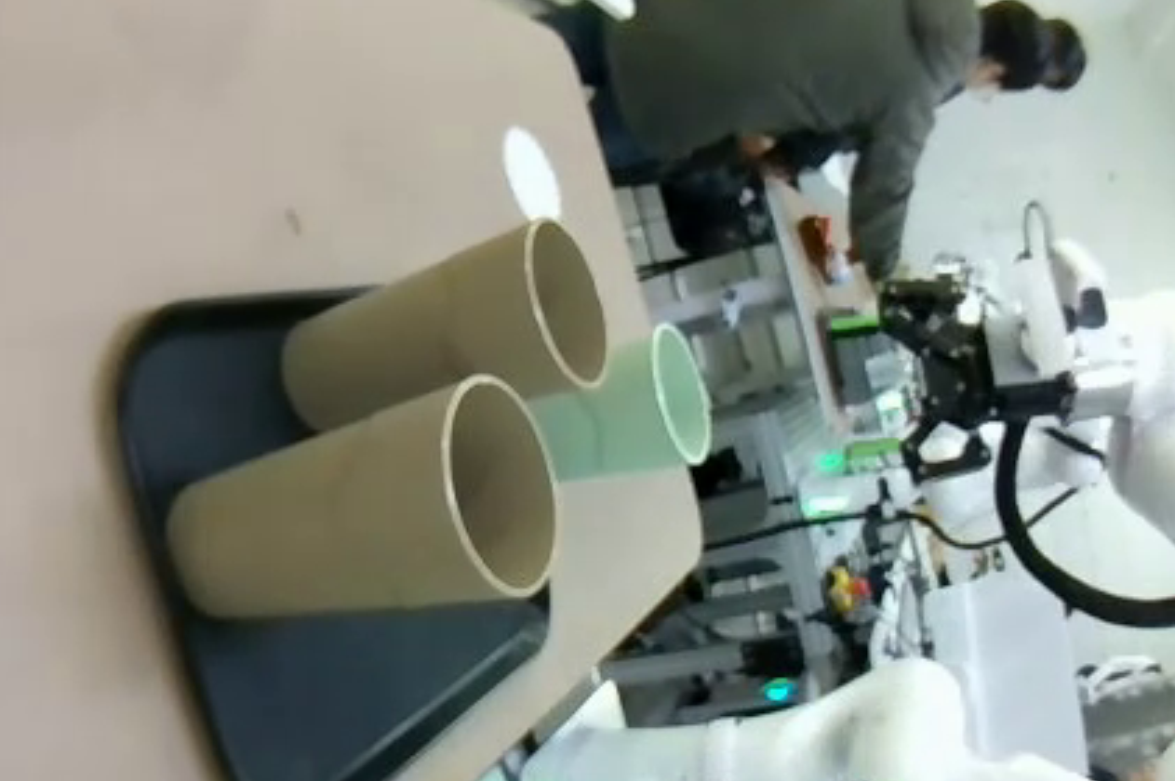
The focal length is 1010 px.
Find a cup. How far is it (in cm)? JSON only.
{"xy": [280, 514], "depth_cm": 36.9}
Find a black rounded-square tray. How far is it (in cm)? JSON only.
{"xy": [316, 704], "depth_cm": 46.4}
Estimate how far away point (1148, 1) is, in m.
3.862
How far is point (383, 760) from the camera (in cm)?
49.1
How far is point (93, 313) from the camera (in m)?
0.409
